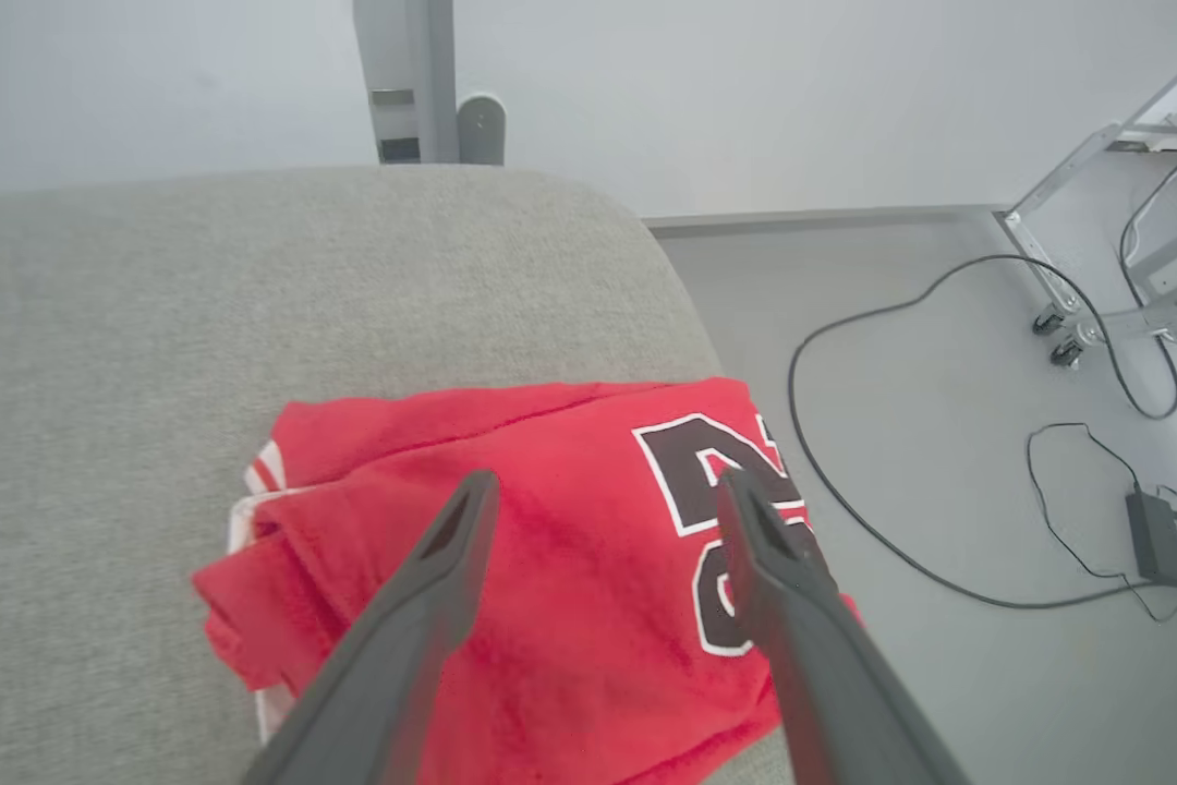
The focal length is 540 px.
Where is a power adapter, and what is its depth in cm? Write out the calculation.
Pixel: (1156, 533)
Endpoints: (1147, 494), (1170, 586)
Span in pixels = √((1170 − 1147)² + (586 − 494)²) = 95 px
True span ≈ 12.1 cm
Distance = focal length × true span ÷ span in pixels = 540 × 12.1 ÷ 95 = 68.8 cm
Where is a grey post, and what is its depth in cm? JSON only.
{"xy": [437, 87], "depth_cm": 46.5}
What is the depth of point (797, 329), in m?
0.759
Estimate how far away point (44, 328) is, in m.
0.232
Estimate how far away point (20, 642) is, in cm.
17.1
